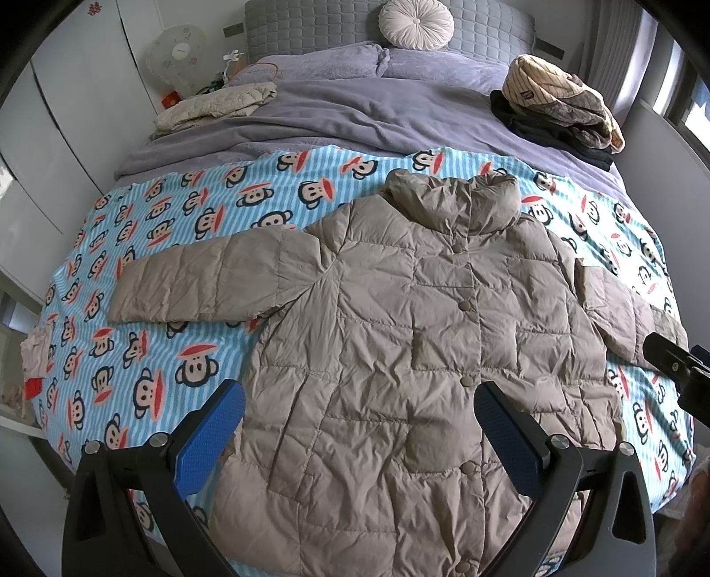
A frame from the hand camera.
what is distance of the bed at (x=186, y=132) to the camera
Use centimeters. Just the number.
63.6

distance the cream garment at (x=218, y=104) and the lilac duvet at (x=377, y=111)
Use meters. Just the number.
0.541

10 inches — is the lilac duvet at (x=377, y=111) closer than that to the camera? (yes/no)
no

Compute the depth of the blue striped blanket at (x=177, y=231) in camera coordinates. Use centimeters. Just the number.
48.2

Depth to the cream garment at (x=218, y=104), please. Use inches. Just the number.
25.5

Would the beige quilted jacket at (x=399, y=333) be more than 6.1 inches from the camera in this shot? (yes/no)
yes

